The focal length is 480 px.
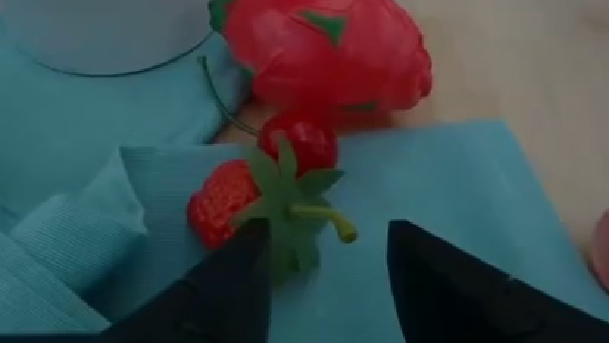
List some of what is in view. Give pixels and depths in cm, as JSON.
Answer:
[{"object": "small strawberry", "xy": [240, 196], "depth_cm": 13.0}, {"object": "larger red fruit", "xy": [319, 40], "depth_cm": 14.0}]

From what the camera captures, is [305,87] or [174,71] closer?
[305,87]

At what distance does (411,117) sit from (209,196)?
0.086m

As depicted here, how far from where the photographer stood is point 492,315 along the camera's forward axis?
6.4 centimetres

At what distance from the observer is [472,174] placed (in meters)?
0.163

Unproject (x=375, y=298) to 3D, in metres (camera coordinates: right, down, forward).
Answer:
(0.020, 0.035, 0.134)

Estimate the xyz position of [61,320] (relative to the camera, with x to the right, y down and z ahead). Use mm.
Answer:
(-53, 33, 102)

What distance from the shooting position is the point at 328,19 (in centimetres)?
14.1

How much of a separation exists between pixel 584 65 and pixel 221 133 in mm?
154

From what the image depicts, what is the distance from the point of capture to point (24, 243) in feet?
0.352

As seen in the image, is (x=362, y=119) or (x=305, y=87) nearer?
(x=305, y=87)

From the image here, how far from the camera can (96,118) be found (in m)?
0.166

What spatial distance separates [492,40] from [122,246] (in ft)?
0.574

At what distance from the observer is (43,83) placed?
175 mm

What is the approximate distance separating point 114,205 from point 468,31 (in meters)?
0.168

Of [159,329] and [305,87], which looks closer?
[159,329]

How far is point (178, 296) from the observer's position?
0.228 ft

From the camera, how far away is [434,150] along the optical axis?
6.60 inches
